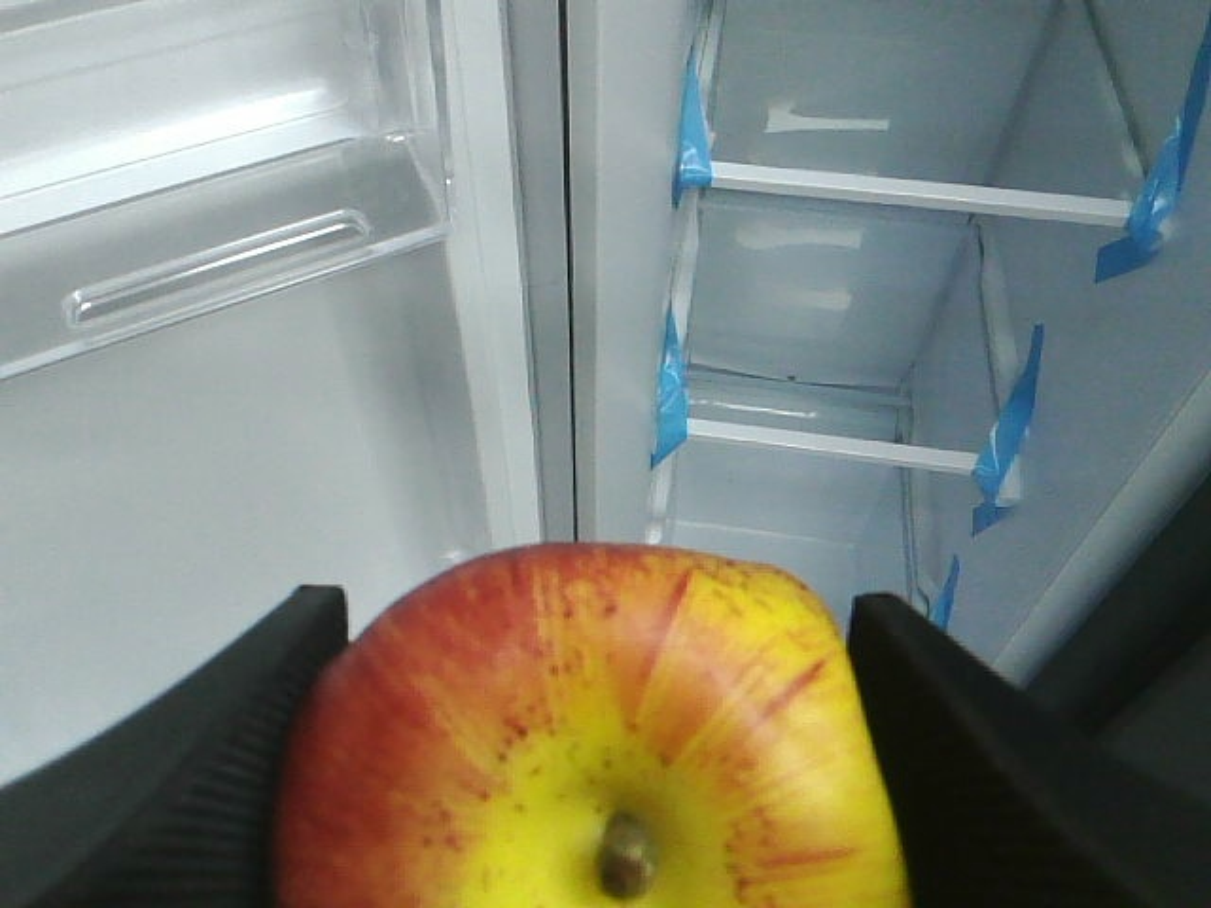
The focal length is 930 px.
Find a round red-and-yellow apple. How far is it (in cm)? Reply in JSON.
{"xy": [570, 727], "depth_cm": 8.9}
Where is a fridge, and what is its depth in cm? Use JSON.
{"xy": [351, 263], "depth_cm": 26.9}
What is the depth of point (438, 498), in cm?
49.2
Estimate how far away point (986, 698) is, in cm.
8.9
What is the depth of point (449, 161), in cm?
29.0
